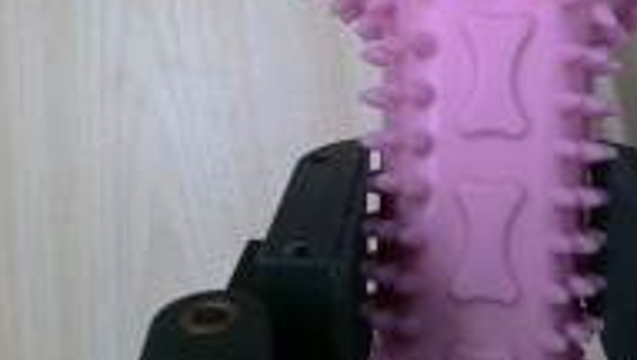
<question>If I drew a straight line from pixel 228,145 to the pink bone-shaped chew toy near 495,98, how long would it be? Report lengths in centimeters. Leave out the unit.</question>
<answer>16.9</answer>
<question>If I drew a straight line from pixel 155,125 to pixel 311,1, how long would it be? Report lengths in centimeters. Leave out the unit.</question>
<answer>6.5</answer>
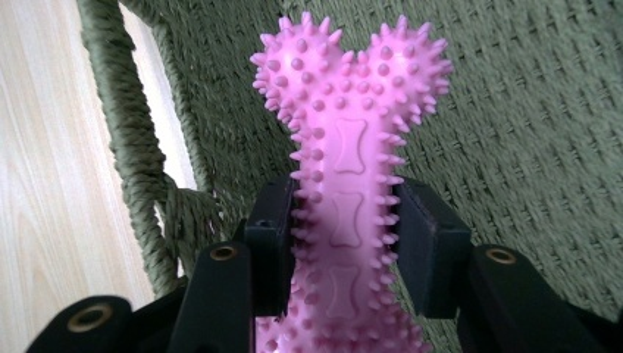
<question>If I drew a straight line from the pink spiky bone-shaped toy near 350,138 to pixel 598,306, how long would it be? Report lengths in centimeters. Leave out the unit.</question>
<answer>19.8</answer>
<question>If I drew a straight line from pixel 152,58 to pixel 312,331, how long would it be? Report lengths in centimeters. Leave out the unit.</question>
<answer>22.6</answer>
